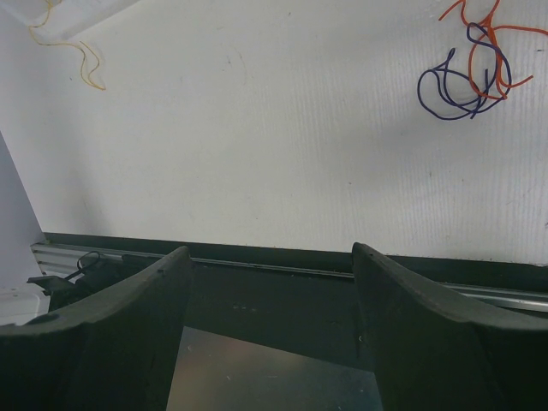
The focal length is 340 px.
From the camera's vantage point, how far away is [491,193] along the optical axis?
0.974 feet

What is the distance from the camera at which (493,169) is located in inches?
11.40

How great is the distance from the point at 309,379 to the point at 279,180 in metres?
0.302

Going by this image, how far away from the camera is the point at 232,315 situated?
51.8 centimetres

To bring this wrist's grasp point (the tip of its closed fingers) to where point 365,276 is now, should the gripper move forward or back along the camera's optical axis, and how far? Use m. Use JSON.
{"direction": "back", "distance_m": 0.019}

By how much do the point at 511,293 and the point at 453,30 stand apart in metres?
0.243

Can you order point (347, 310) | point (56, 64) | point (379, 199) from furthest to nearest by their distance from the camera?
point (56, 64), point (347, 310), point (379, 199)

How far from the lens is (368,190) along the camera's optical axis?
0.351 m

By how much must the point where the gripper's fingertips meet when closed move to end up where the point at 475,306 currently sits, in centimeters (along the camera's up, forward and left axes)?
(-0.6, -7.0, -5.0)

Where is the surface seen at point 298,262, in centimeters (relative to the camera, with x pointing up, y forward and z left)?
(-6.7, 43.0, -3.0)

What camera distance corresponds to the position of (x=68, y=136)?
57.3 cm

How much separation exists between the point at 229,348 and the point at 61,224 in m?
0.444

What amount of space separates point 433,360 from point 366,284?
5.6 centimetres

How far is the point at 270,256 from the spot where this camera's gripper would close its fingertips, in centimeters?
30.3

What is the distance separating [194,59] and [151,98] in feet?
0.309

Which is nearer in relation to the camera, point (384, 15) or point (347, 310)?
point (384, 15)

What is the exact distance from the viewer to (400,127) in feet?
1.030

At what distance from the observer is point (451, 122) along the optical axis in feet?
0.960

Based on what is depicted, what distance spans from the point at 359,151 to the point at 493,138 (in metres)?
0.117

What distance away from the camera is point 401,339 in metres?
0.094

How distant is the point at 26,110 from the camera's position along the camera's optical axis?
0.608 meters

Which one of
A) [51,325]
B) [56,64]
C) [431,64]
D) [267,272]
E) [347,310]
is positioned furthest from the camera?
[56,64]

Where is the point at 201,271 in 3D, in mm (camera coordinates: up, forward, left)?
(-96, 520, 114)

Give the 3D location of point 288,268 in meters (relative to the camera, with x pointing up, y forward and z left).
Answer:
(-0.077, 0.442, -0.018)

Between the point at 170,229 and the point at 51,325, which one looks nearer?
the point at 51,325

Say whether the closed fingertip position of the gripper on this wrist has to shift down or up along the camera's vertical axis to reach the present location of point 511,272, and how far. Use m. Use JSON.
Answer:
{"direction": "down", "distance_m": 0.041}

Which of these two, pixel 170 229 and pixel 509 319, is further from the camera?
pixel 170 229
